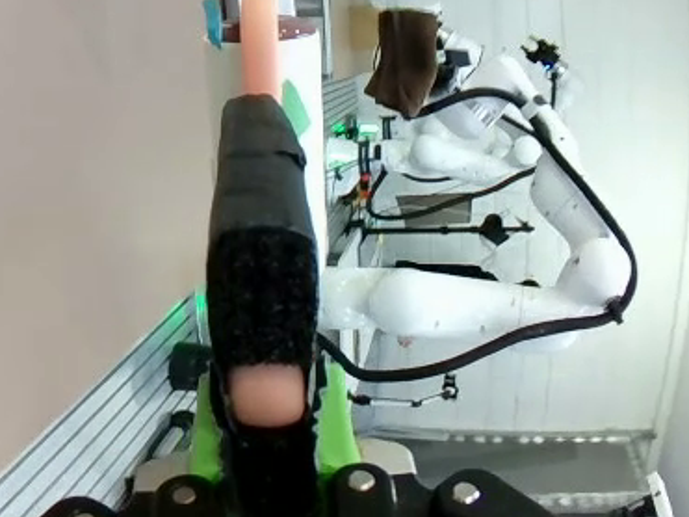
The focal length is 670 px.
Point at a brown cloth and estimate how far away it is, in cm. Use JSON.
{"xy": [403, 75], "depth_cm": 92.3}
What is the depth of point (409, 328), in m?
1.076
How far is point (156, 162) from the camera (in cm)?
65.7
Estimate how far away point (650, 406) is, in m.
3.817
